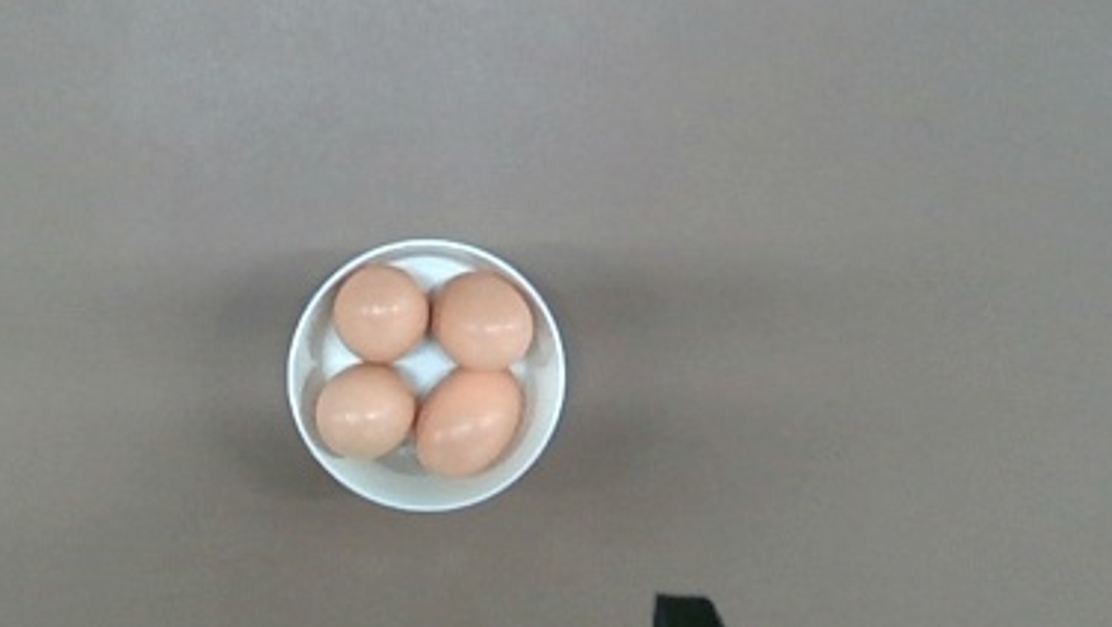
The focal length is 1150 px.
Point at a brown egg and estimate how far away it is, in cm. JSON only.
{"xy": [474, 406], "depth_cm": 49.4}
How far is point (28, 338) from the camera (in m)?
0.54
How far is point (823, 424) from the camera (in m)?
0.55
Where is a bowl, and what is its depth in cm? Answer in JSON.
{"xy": [388, 480], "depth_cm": 50.6}
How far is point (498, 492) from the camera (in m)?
0.55
